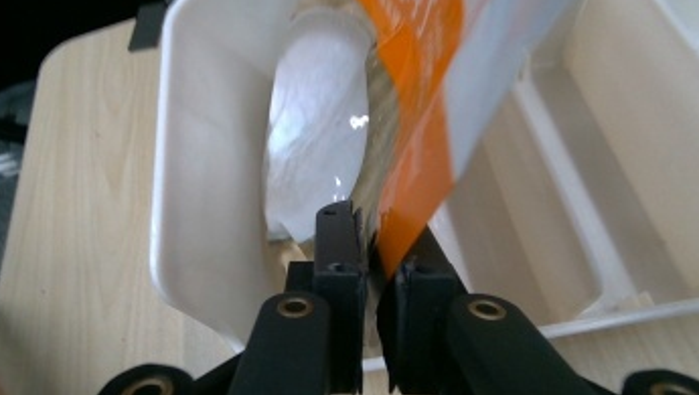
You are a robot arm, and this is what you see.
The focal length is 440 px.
Operator: Which is the more faraway one, the point at (90,246) or the point at (290,110)?
(1) the point at (90,246) (2) the point at (290,110)
Robot: 1
Operator: Find the depth of the point at (122,161).
(1) 10.0 in (2) 4.8 in (3) 20.8 in (4) 2.3 in
Robot: 1
Operator: Give the depth of the point at (618,65) relative to the camera.
(1) 1.8 in (2) 14.8 in (3) 3.7 in (4) 7.4 in
Robot: 4
Operator: Guess how far the point at (541,240) is from the lens.
(1) 15.3 in (2) 1.8 in (3) 7.5 in (4) 3.7 in
Robot: 3
Operator: Tell me the distance from the viewpoint to the point at (523,335).
(1) 2.5 in (2) 1.4 in (3) 0.8 in (4) 4.5 in
Robot: 1
